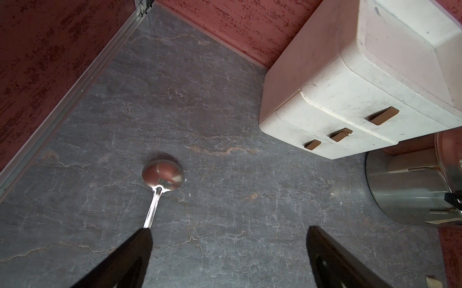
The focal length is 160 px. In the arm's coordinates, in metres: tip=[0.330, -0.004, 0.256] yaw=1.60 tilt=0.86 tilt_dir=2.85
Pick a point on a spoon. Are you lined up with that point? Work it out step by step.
Spoon: at (162, 173)
Spot straight below the gripper: (185, 213)
Offset right in the picture ≈ -0.048 m
Offset up in the picture ≈ 0.063 m
Picture right, in the arm's axes = (cos(yaw), sin(yaw)) = (cos(1.60), sin(1.60)) = (-0.029, 1.000)
Picture up, in the arm's axes = (-sin(yaw), cos(yaw)) = (-1.000, -0.029)
Move = offset right × picture right + offset up × picture up = -0.048 × (-0.029, 1.000) + 0.063 × (-1.000, -0.029) = (-0.062, -0.050) m
New position = tip + move = (0.330, -0.004) + (-0.062, -0.050) = (0.268, -0.054) m
Length of the move = √((-0.062)² + (-0.050)²) = 0.080 m
Lined up (within 0.02 m)? 0.080 ≥ 0.02, so no
